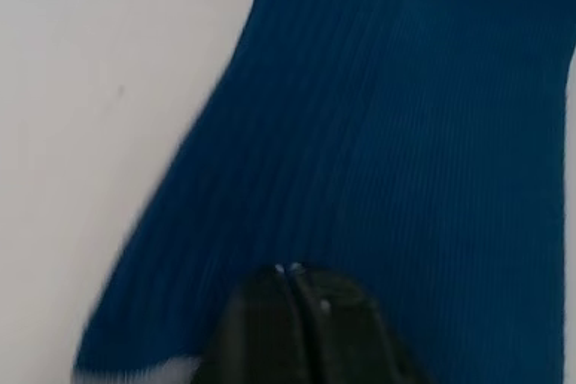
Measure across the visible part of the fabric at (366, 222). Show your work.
Real size ≈ 7.6 cm
Edges: (154, 196), (563, 247)
Size in the image = sqrt((563 - 154)^2 + (247 - 196)^2) = 412 px
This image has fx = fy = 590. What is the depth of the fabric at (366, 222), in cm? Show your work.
Depth = focal length * real size / size in the image = 590 * 7.6 / 412 = 10.9 cm
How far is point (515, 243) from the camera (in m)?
0.105
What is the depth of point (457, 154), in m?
0.117
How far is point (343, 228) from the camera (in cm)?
10.7
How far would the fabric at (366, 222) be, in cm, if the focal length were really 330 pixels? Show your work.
Depth = focal length * real size / size in the image = 330 * 7.6 / 412 = 6.1 cm
